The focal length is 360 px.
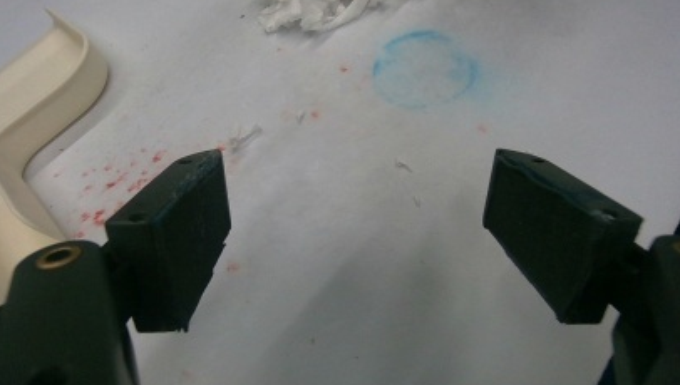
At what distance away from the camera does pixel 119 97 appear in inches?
7.83

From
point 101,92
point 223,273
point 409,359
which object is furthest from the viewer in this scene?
point 101,92

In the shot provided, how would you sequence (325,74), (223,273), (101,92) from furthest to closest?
(101,92) > (325,74) > (223,273)

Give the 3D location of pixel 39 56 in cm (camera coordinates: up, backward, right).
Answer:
(8.8, -23.1, -19.3)

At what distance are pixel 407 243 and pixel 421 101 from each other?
0.213 feet

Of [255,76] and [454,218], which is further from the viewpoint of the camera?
[255,76]

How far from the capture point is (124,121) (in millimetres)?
188

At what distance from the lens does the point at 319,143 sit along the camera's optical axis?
0.155m

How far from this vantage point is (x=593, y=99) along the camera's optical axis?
0.139 meters

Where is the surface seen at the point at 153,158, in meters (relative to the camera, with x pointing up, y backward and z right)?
(0.016, -0.171, -0.088)

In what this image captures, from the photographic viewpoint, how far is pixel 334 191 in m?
0.142

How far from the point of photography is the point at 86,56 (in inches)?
7.54

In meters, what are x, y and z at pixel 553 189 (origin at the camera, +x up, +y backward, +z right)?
(0.001, -0.075, 0.044)

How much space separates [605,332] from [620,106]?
8.5 cm

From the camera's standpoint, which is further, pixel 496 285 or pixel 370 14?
pixel 370 14

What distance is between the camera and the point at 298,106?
0.552ft

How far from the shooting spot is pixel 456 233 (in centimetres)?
12.4

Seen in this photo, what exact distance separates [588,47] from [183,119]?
18.5 centimetres

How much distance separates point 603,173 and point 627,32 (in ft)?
0.236

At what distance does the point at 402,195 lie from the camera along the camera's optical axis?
135 mm

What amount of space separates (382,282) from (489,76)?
9.9 cm

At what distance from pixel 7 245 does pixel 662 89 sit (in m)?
0.261
